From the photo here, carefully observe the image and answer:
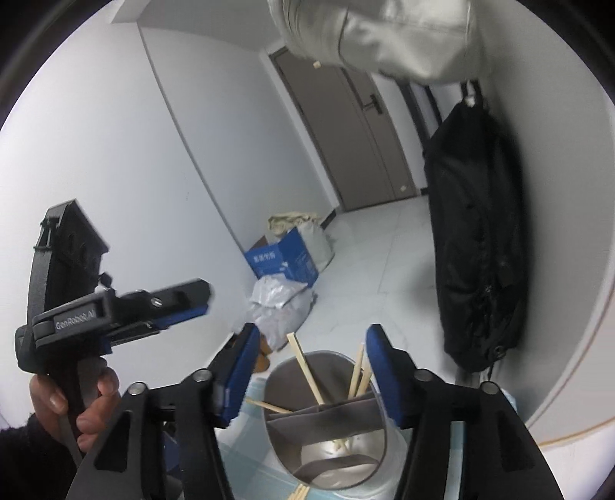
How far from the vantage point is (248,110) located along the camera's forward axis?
1588 millimetres

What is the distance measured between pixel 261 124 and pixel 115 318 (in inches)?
81.41

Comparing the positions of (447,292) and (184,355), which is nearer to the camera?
(447,292)

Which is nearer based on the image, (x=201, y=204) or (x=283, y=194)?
(x=201, y=204)

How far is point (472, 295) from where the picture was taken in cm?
26.6

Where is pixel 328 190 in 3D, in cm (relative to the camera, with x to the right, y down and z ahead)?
(15.6, -82.9, 245.7)

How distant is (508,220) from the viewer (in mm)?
199

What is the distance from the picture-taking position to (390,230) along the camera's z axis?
1.752 m

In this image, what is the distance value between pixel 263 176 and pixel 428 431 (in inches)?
71.99

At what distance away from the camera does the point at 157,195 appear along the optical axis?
973 millimetres

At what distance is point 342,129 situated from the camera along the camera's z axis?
2039 mm

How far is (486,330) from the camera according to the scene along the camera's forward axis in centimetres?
29.6

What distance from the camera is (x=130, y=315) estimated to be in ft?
0.346

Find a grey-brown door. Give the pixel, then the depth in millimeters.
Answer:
(346, 126), 2010 millimeters

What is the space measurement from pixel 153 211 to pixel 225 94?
1157 mm

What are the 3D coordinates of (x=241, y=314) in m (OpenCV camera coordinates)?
(-0.434, 0.282, 1.342)

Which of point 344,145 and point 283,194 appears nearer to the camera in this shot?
point 283,194

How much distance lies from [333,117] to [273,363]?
7.166ft
